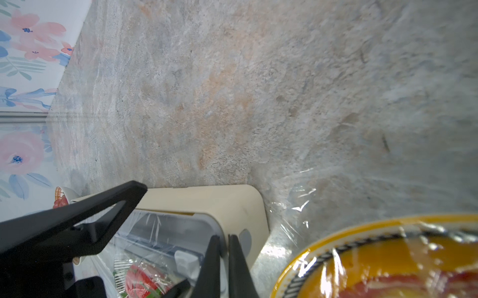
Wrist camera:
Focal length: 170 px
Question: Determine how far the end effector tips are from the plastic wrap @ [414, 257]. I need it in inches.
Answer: ~3.4 inches.

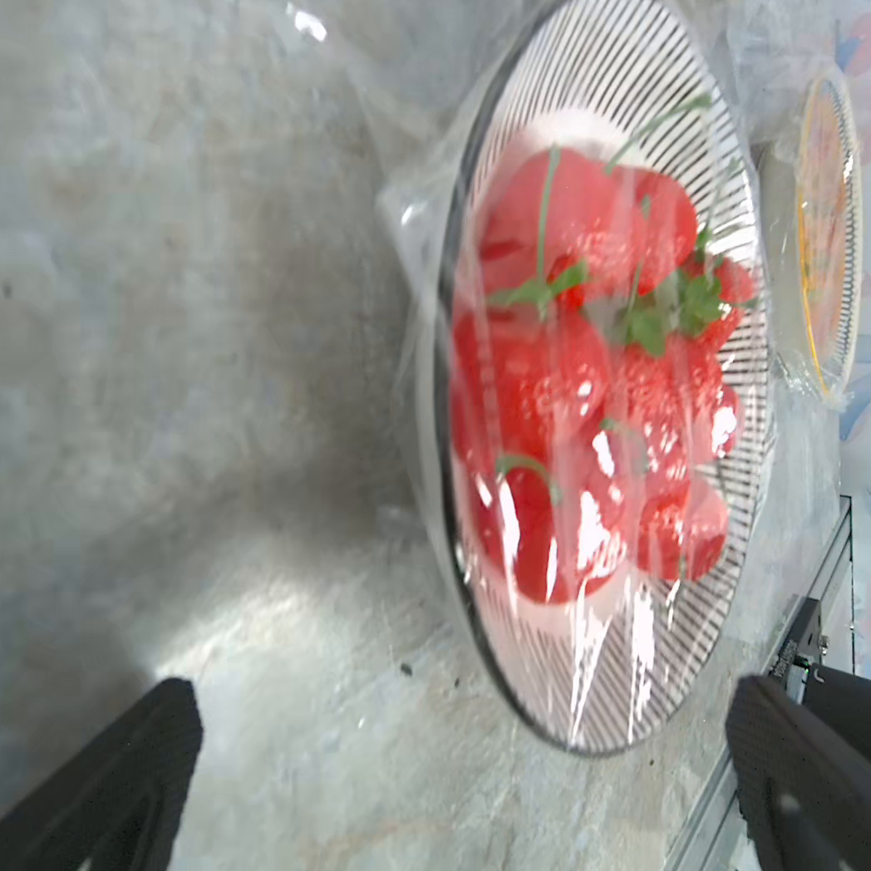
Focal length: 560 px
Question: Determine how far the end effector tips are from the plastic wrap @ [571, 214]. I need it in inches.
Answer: ~4.0 inches.

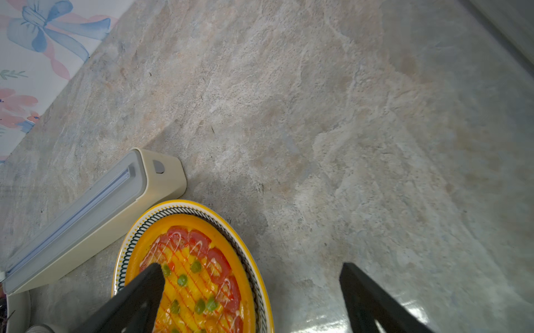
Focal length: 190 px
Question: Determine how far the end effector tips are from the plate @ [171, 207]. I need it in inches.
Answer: ~5.8 inches.

